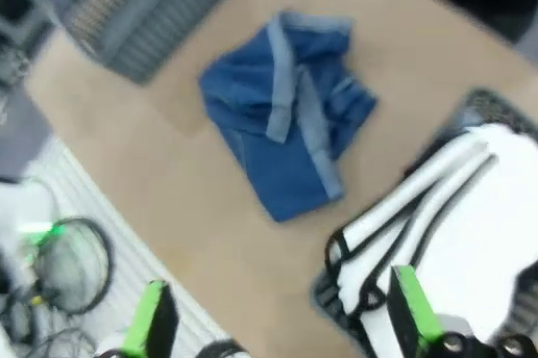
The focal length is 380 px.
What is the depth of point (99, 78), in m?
0.639
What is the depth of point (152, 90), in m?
0.604
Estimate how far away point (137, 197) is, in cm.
58.2
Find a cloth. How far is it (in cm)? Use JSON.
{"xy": [284, 101], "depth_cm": 45.7}
